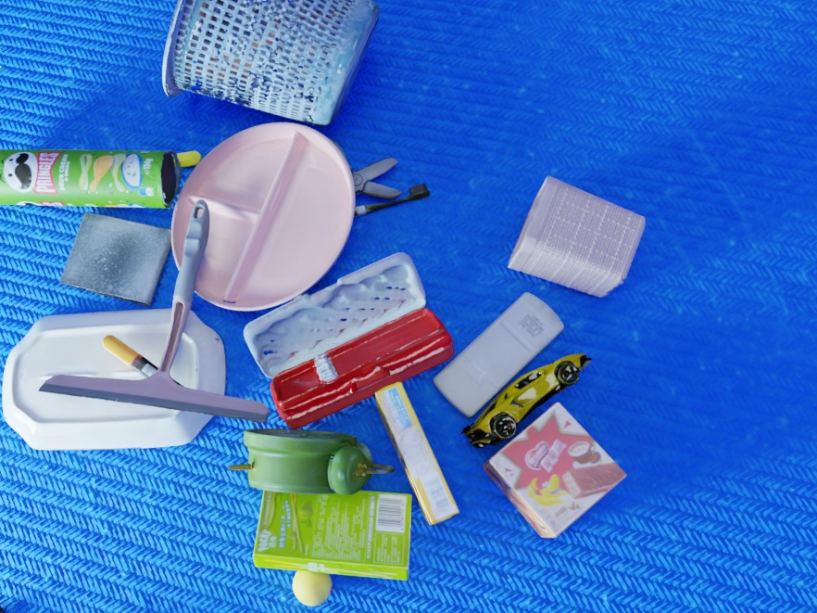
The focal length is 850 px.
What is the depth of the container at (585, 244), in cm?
91.3
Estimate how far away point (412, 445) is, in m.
0.852
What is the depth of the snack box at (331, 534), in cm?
87.1
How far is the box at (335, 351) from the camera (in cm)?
90.6
